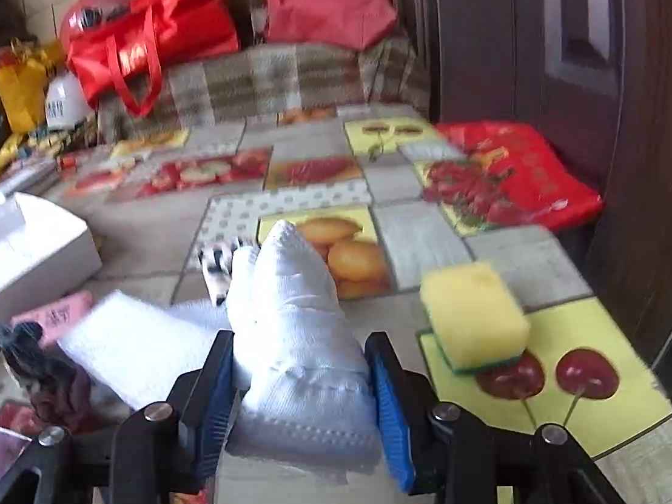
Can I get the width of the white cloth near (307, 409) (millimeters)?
37 millimeters
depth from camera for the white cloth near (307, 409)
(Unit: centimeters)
9.0 centimeters
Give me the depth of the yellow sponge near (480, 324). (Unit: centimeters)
16.3 centimeters
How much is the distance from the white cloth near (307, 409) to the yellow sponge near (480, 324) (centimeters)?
11.1 centimeters
